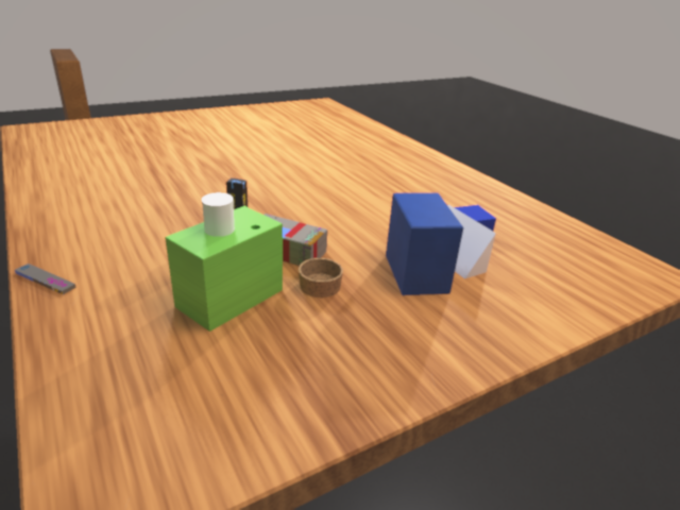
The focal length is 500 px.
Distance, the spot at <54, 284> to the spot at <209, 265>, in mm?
about 173 millimeters

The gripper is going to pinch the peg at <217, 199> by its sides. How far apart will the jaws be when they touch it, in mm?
about 25 millimeters

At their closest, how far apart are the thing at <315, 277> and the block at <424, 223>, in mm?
about 55 millimeters

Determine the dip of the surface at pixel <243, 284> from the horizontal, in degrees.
about 90 deg

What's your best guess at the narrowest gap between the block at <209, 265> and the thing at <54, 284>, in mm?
about 98 millimeters

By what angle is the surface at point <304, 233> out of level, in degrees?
about 0 deg

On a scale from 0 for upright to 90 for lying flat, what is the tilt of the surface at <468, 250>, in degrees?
about 33 deg

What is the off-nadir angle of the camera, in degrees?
about 59 deg

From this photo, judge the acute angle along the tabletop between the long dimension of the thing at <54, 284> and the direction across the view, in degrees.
about 28 deg

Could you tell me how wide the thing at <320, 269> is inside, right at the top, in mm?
about 38 millimeters

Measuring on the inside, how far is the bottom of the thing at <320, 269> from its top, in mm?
about 17 millimeters

